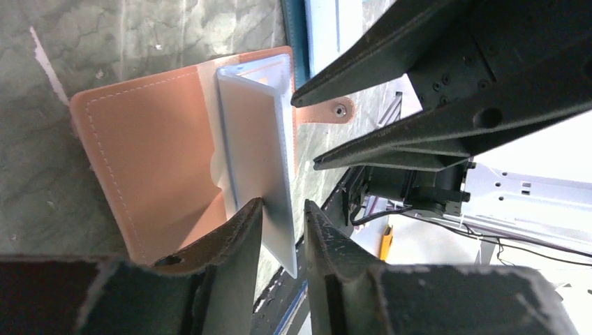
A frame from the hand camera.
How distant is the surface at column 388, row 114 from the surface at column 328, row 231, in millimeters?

552 mm or so.

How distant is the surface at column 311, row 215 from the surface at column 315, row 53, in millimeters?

160 mm or so.

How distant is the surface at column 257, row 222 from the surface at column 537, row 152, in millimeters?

709 mm or so.

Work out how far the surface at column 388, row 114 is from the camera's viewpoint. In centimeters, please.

Approximately 60.6 cm.

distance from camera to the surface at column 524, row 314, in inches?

The camera is 1.2 in from the surface at column 524, row 314.

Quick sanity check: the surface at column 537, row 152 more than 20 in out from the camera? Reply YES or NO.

YES.

